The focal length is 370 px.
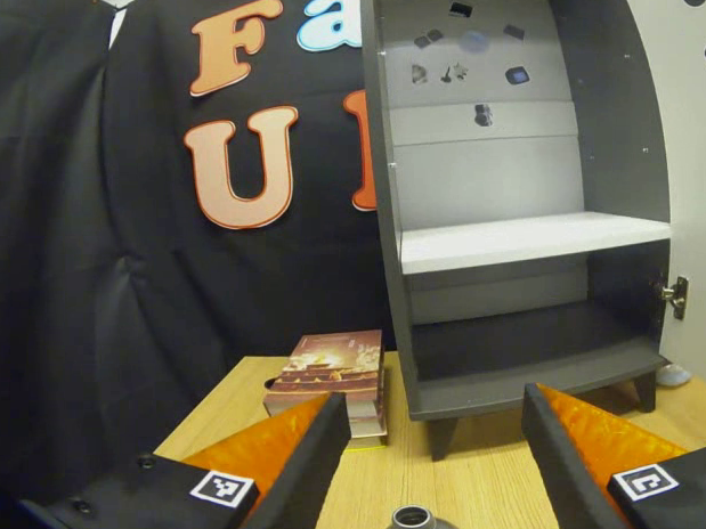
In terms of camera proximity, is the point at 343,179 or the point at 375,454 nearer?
the point at 375,454

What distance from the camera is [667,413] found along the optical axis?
359 millimetres

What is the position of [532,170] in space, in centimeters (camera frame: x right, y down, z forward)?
(33.2, -19.9, 60.1)

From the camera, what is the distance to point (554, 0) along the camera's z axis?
474 mm

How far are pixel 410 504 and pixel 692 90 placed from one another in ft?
2.188

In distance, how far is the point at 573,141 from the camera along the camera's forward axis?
1.885 feet

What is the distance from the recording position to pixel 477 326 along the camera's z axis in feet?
1.964

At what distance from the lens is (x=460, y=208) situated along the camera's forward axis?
637mm

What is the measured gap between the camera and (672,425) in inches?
12.98

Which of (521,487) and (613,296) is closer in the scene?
(521,487)

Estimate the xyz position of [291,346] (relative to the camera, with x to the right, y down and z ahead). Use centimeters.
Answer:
(-17.6, 25.6, 98.4)

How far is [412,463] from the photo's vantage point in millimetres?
468

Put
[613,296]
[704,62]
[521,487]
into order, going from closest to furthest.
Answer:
[704,62]
[521,487]
[613,296]

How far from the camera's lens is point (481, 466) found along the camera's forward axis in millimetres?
422

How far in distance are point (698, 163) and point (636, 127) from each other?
16.4cm

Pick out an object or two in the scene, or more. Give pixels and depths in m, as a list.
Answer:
- grey cabinet (498,160): 0.607 m

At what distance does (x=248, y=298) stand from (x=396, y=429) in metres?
0.579

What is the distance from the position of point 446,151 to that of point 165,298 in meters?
0.890
